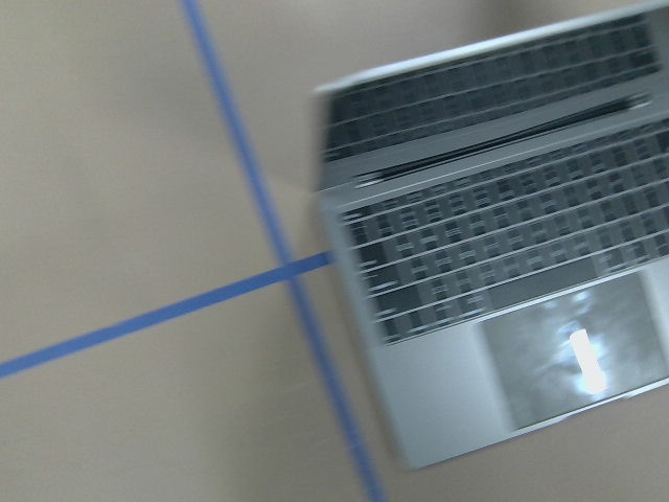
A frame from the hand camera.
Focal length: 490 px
Could you estimate how far the surface at (208, 313) is from the camera? [cm] About 34.8 cm.
What's the distance from my viewpoint to the surface at (299, 446)? [cm] About 35.0 cm.
How far is the surface at (656, 282) from the surface at (185, 256)? [cm] About 35.0 cm.
What's the 3D distance the surface at (323, 402) to the surface at (430, 205)? [cm] About 16.2 cm.
camera to the surface at (430, 205) distance pls
[cm] About 35.0 cm.
What's the distance to the surface at (323, 402) from the camera position? [cm] About 35.2 cm.
How far is the surface at (656, 282) from where the picture was taken? [cm] About 36.4 cm.
